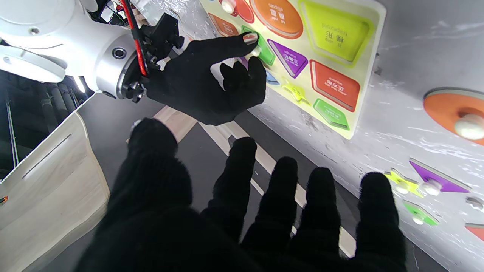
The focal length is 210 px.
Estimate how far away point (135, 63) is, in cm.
21.9
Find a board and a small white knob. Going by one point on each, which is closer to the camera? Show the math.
Board: at (320, 34), depth ~ 14.9 cm
Small white knob: at (469, 125), depth ~ 10.7 cm
Comparison: 10.7 < 14.9
Closer to the camera: small white knob
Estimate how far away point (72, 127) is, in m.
0.953
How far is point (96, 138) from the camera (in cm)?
92.5
